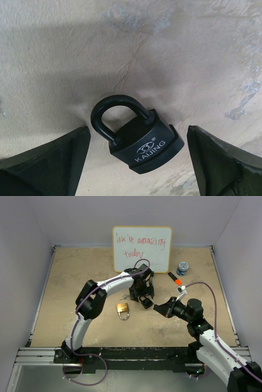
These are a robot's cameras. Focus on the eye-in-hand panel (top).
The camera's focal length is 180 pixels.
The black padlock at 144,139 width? About 5.3 cm across.
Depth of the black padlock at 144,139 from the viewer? Estimated at 14.4 cm.
